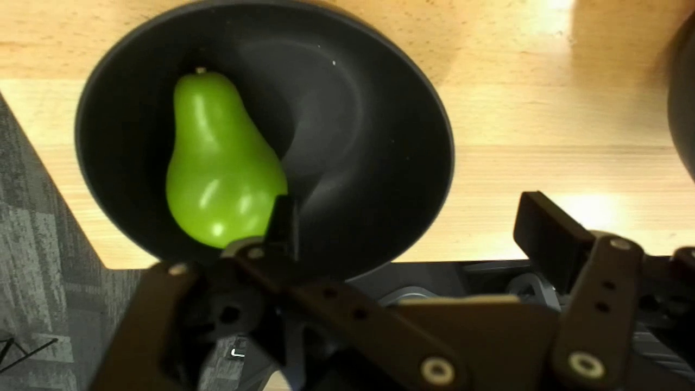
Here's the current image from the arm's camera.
**What's the range from the camera to the green pear @ (222, 163)? In centimeters, please. A rough figure will do.**
Around 19 cm.

**quick q: pixel (511, 46) farther from cam than pixel (566, 175)?**
No.

**What is the direct line distance between the black bowl @ (380, 142) and the green pear @ (222, 163)? In centimeters, please. A rough figure will do.**
Around 9 cm.

**farther from camera: pixel (618, 216) or the black bowl @ (380, 142)?**
Pixel (618, 216).

**What's the camera's distance to pixel (101, 171)? In centimeters, please. A rough figure will do.**
Around 18 cm.

**Pixel (329, 169) vs pixel (194, 177), which is nearer the lens?**
Pixel (194, 177).

**For the log: distance between pixel (194, 177) and pixel (618, 216)? In centimeters, please. A rough figure will do.**
Around 27 cm.

